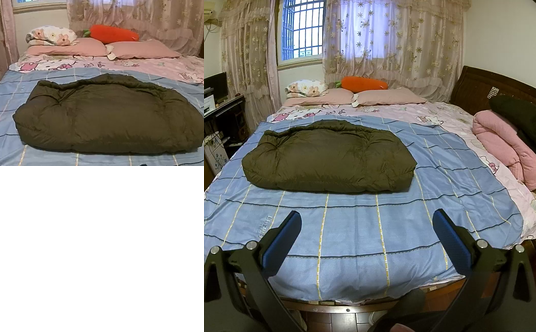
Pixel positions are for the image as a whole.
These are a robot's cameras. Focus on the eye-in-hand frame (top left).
> If you measured from the camera, how much farther would point [160, 88] be than the dark olive padded coat at [109, 117]?
[A] 4cm
[B] 2cm
[C] 15cm
[D] 8cm
C
> If you measured from the camera, how much farther would the orange carrot cushion at [115, 33] be than point [17, 126]?
[A] 80cm
[B] 121cm
B
> If you measured from the camera, how much farther would point [44, 21] be than point [45, 139]?
[A] 123cm
[B] 58cm
A
> How far away from the viewer does point [99, 27] sit?
[A] 370cm
[B] 168cm
[C] 77cm
[D] 35cm
B
> i need the depth for point [163, 41]
[A] 185cm
[B] 124cm
A
> Would you say point [60, 15] sits under 280cm away from the camera?
[A] Yes
[B] No
A
> Tell me how far it is between point [99, 27] and the orange carrot cushion at [115, 33].
[A] 16cm
[B] 10cm
A
